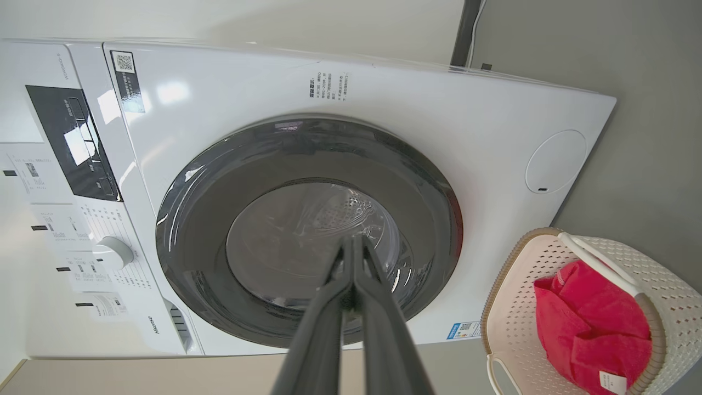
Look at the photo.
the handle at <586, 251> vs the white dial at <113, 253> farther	the white dial
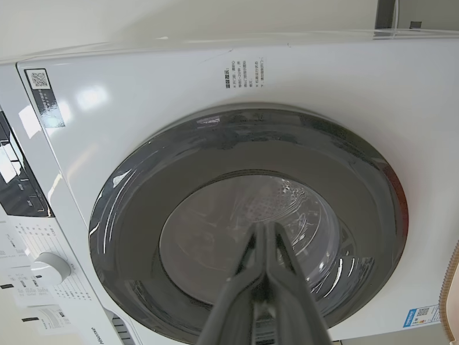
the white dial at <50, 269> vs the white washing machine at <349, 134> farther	the white dial
